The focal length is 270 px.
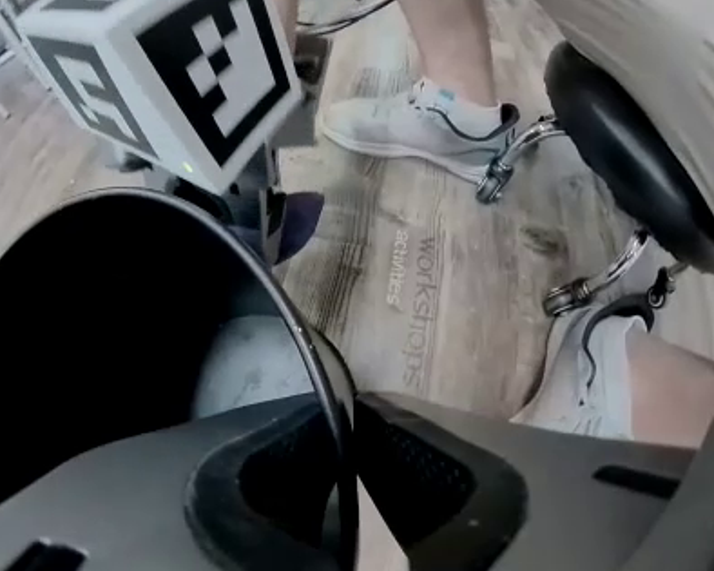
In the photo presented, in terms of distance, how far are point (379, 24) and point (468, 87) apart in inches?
22.52

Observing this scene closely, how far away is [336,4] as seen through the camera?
61.0 centimetres

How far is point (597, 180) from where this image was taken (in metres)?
0.400

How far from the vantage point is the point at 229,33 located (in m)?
0.060

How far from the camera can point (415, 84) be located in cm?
31.6

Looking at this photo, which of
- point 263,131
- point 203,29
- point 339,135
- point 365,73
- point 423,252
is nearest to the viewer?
point 203,29

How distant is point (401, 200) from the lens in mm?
379

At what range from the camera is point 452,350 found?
31.4 centimetres

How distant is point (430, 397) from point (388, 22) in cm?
91.7

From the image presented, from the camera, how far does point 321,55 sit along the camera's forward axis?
5.91 inches

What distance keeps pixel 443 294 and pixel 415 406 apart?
0.257 metres

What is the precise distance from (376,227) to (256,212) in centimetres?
23.8

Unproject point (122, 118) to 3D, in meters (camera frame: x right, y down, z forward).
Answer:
(-0.078, -0.054, 0.063)

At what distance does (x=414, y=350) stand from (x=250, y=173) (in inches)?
10.33

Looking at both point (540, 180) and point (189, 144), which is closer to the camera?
point (189, 144)

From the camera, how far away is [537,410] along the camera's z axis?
244 millimetres

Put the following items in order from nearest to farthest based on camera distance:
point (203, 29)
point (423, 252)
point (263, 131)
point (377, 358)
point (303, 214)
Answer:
point (203, 29) → point (263, 131) → point (303, 214) → point (377, 358) → point (423, 252)

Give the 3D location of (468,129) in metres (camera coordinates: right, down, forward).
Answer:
(0.148, -0.201, 0.310)

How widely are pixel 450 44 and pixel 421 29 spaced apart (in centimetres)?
3.8

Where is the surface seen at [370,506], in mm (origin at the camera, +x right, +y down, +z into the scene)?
(16, 244, 261)

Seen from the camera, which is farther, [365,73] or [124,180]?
[365,73]

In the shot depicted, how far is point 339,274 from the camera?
343 millimetres

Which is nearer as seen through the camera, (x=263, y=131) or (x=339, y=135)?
(x=263, y=131)
